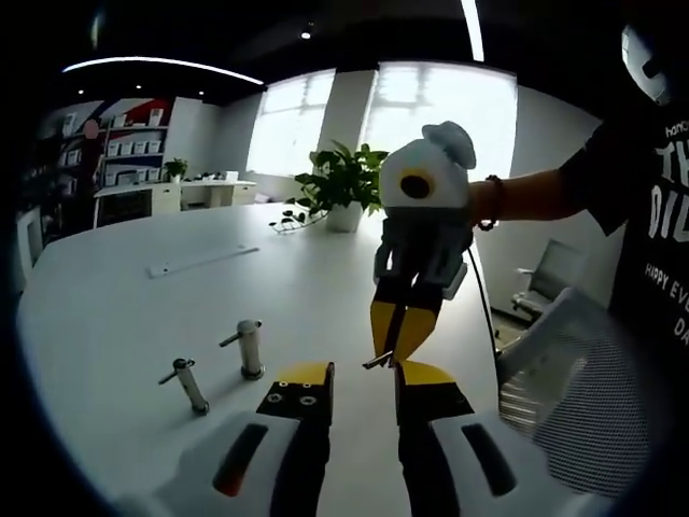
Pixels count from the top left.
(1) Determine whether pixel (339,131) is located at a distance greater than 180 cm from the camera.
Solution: Yes.
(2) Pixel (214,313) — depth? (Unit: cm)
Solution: Around 27.9 cm.
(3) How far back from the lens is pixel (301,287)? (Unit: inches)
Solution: Around 16.4 in.
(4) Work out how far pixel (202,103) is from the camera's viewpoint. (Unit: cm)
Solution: Around 329.8 cm.
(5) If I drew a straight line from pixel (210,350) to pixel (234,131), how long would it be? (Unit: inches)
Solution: Around 207.9 in.
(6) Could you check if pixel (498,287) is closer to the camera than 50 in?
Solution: No.
